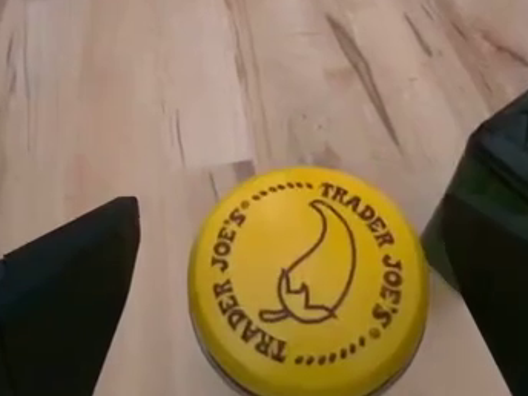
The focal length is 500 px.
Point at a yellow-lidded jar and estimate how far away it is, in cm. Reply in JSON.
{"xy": [307, 281], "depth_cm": 9.3}
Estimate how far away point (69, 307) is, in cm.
7.6
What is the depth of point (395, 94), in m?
0.257
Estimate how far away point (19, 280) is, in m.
0.067
